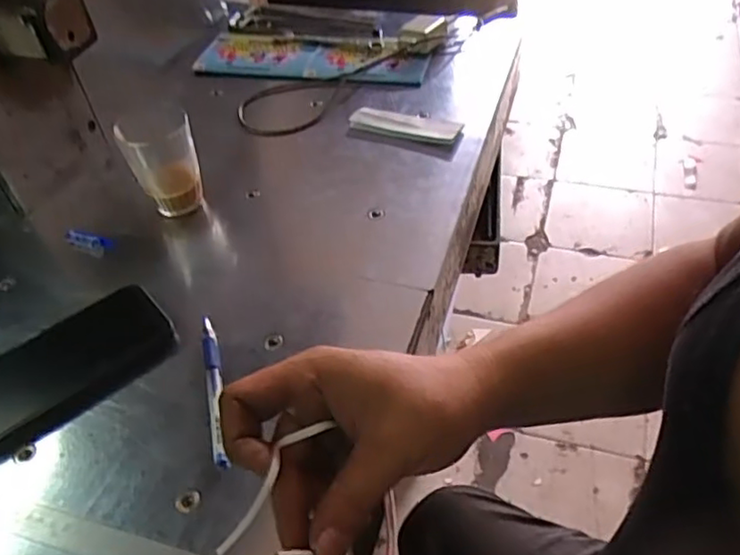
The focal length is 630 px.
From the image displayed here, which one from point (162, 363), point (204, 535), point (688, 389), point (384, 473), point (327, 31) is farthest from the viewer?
point (327, 31)

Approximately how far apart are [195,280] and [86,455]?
0.568ft

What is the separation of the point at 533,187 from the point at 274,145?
122.6cm

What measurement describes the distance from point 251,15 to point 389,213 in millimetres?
471

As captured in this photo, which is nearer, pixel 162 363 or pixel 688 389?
pixel 688 389

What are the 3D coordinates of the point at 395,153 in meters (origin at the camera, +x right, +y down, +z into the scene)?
(0.028, -0.133, 0.675)

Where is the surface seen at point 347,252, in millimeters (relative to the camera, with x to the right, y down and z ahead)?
(-20, -23, 575)

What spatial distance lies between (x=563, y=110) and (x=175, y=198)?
5.357 feet

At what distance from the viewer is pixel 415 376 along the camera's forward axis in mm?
315

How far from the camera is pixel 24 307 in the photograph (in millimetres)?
553

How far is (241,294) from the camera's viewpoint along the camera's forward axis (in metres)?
0.56

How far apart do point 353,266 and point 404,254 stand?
48mm

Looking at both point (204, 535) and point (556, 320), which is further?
point (204, 535)

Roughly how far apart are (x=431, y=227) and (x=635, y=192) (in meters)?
1.32

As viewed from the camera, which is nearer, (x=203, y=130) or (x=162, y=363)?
(x=162, y=363)

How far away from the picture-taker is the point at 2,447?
1.535 feet

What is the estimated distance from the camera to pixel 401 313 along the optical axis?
532 mm

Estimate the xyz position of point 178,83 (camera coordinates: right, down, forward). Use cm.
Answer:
(-23.4, -23.7, 78.0)

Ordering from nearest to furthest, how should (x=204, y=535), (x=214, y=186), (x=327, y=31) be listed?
(x=204, y=535) → (x=214, y=186) → (x=327, y=31)

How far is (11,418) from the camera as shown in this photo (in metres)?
0.48

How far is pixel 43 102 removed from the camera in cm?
63.3

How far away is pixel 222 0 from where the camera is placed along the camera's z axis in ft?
2.99

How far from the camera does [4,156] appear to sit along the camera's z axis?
0.61 meters
